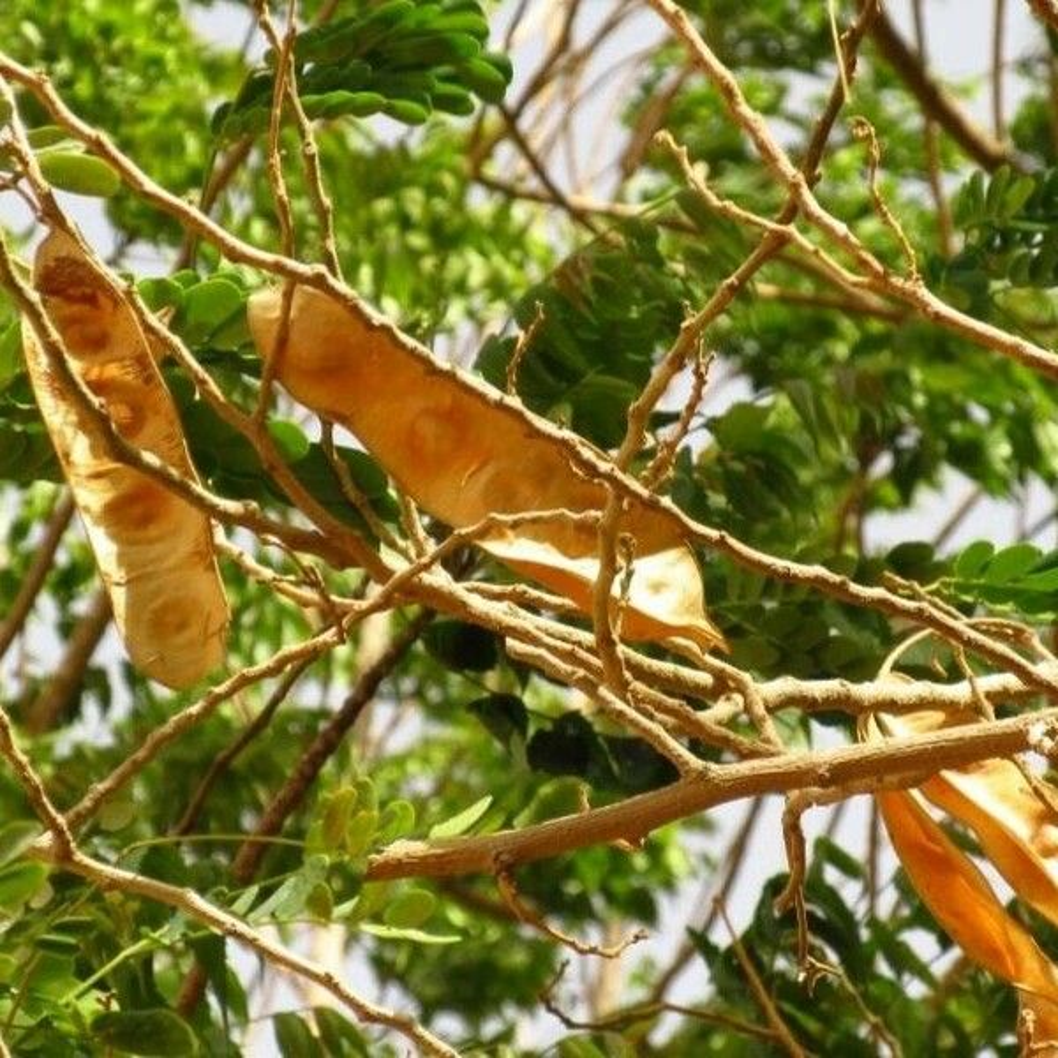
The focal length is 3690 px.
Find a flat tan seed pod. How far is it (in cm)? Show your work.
Location: (478, 461)
Opposite edges: (253, 298), (722, 637)
Apparent size = sqrt((722 - 253)^2 + (637 - 298)^2) = 579 px
Physical size: about 19.6 cm
Depth = focal length * physical size / apparent size = 3690 * 19.6 / 579 = 124.9 cm
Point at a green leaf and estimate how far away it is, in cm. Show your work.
Location: (408, 933)
Opposite edges: (360, 928), (459, 940)
Apparent size = sqrt((459 - 360)^2 + (940 - 928)^2) = 100 px
Physical size: about 3.5 cm
Depth = focal length * physical size / apparent size = 3690 * 3.5 / 100 = 129.2 cm
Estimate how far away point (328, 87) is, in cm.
140.0
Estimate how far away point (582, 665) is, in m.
1.16
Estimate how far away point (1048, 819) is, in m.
1.21
